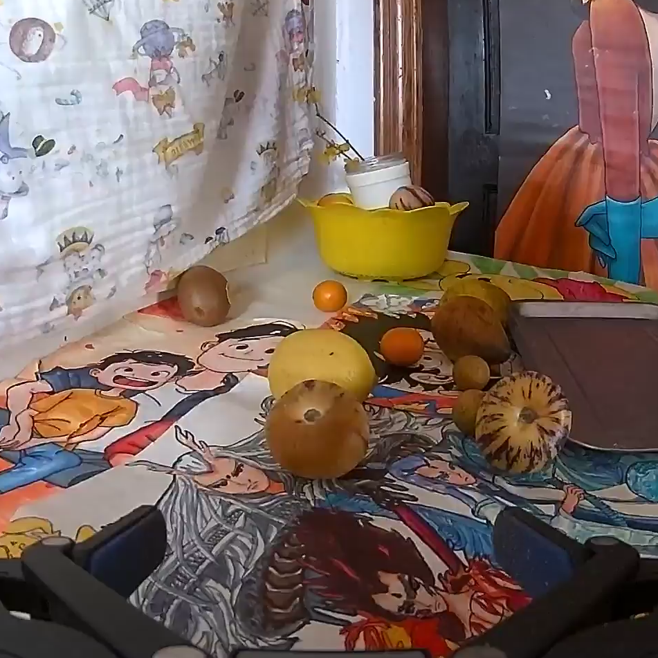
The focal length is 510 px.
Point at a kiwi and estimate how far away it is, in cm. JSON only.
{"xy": [203, 306], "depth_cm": 45.7}
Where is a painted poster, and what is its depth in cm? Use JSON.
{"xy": [636, 113], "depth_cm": 73.2}
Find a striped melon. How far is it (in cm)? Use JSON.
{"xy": [523, 422], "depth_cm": 23.6}
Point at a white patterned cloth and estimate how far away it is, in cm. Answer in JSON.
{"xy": [14, 113], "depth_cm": 24.3}
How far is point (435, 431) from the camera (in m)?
0.295
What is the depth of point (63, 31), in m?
0.250
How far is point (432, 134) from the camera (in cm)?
89.2
